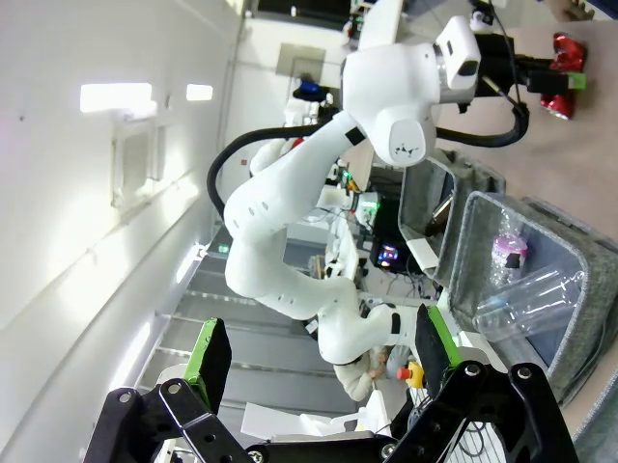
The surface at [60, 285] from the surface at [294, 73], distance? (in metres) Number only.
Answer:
4.84
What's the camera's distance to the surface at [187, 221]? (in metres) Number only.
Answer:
4.60
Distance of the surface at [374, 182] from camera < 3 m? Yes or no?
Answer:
Yes
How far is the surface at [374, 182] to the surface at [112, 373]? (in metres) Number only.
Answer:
2.67
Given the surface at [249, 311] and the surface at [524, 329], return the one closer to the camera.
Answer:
surface at [524, 329]
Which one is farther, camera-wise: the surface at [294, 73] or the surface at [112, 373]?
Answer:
surface at [294, 73]
